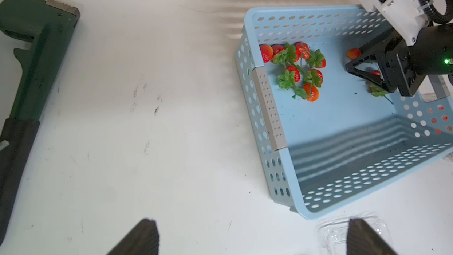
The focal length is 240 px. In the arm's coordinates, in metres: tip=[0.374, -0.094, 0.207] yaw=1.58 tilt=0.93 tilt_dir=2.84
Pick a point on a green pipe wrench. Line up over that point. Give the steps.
Green pipe wrench: pixel (36, 21)
Going straight down, the gripper lands at: (184, 212)
Offset right in the image ≈ -0.164 m
Offset up in the image ≈ 0.166 m
Image right, in the arm's axes = (cos(yaw), sin(yaw)) = (cos(1.58), sin(1.58)) = (-0.009, 1.000)
Image up, in the arm's axes = (-sin(yaw), cos(yaw)) = (-1.000, -0.009)
Move = offset right × image right + offset up × image up = -0.164 × (-0.009, 1.000) + 0.166 × (-1.000, -0.009) = (-0.165, -0.165) m
Goal = tip + move = (0.374, -0.094) + (-0.165, -0.165) = (0.209, -0.259) m
Length of the move = √((-0.165)² + (-0.165)²) = 0.233 m
Lined up before moving (within 0.02 m)? 0.233 ≥ 0.02, so no
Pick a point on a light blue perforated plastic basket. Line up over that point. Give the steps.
Light blue perforated plastic basket: pixel (338, 145)
Going straight down, the gripper lands at: (184, 212)
Offset right in the image ≈ 0.208 m
Offset up in the image ≈ 0.078 m
Image right, in the arm's axes = (cos(yaw), sin(yaw)) = (cos(1.58), sin(1.58)) = (-0.009, 1.000)
Image up, in the arm's axes = (-sin(yaw), cos(yaw)) = (-1.000, -0.009)
Move = offset right × image right + offset up × image up = 0.208 × (-0.009, 1.000) + 0.078 × (-1.000, -0.009) = (-0.080, 0.207) m
Goal = tip + move = (0.374, -0.094) + (-0.080, 0.207) = (0.294, 0.113) m
Length of the move = √((-0.080)² + 0.207²) = 0.222 m
Lined up before moving (within 0.02 m)? 0.222 ≥ 0.02, so no
